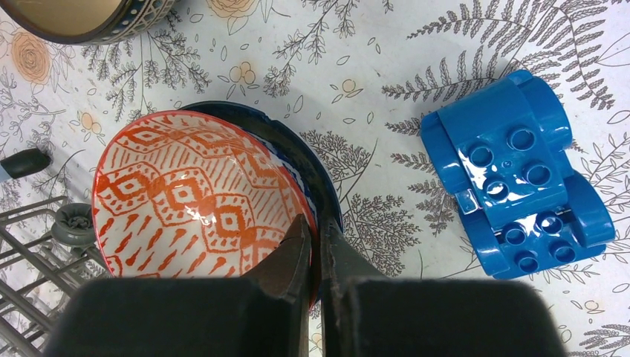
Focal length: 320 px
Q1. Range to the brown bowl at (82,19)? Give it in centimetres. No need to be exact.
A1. 15 centimetres

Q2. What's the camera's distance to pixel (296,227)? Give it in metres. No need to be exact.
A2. 0.12 metres

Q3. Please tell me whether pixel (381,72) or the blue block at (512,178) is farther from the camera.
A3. pixel (381,72)

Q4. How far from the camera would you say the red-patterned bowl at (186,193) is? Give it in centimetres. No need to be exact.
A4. 18 centimetres

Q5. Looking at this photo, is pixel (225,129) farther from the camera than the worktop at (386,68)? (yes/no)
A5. no

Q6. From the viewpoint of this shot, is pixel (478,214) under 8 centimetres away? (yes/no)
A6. no

